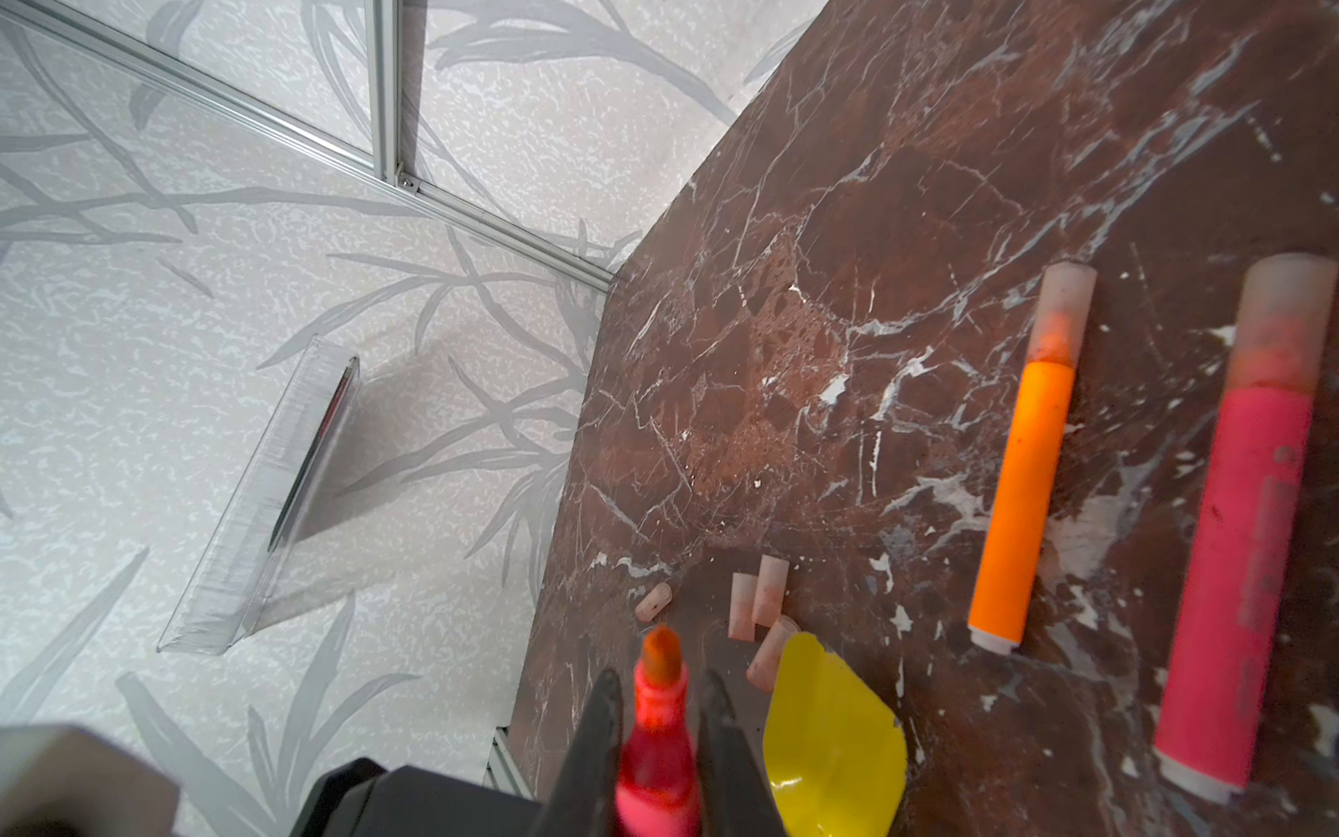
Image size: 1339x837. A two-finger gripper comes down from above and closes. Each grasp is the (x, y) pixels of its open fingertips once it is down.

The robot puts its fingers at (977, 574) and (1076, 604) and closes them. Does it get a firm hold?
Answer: No

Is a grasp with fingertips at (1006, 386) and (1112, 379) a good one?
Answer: Yes

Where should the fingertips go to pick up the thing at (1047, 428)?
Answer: [[989, 451], [1101, 462]]

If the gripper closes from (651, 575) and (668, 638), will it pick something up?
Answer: Yes

